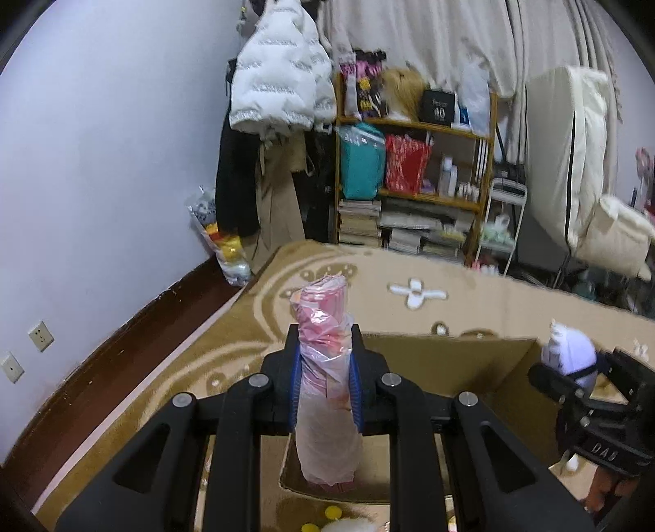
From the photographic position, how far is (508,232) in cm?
95.0

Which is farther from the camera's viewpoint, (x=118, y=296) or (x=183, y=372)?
(x=118, y=296)

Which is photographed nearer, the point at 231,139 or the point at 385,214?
the point at 231,139

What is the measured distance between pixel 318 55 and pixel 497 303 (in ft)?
3.365

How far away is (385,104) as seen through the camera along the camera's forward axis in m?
0.946

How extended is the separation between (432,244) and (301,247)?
2.521ft

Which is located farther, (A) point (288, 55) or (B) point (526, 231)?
(B) point (526, 231)

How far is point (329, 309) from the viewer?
0.361 ft

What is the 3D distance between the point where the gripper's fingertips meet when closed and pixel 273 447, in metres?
0.188

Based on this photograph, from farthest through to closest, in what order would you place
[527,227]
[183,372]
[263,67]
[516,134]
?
[527,227] > [516,134] > [263,67] > [183,372]

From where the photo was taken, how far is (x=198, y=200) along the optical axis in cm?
99.0

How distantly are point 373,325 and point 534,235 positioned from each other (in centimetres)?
137.5

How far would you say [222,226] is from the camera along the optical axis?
1.016 m

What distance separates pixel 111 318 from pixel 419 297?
108.1 centimetres

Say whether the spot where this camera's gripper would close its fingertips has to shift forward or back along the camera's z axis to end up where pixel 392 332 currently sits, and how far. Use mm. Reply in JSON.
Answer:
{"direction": "forward", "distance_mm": 233}

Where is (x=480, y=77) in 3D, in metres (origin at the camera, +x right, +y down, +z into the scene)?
(0.671, -0.811, 0.692)

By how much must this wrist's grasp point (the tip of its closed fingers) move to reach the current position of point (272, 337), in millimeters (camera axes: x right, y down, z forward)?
(-77, 71, 238)

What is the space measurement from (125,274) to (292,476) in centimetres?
101.9

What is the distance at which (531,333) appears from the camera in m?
0.336

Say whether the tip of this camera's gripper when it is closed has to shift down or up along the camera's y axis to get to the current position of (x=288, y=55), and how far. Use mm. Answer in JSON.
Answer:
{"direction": "up", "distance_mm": 753}

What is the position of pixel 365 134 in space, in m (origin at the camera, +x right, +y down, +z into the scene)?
(0.173, -0.551, 0.936)

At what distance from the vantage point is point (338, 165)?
1045mm

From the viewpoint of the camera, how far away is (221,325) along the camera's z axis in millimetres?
390

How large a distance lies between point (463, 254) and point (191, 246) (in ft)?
4.383

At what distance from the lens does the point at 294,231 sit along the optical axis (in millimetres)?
1156

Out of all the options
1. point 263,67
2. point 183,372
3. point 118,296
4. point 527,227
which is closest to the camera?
point 183,372

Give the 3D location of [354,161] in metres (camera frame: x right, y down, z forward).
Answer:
(0.126, -0.438, 0.975)
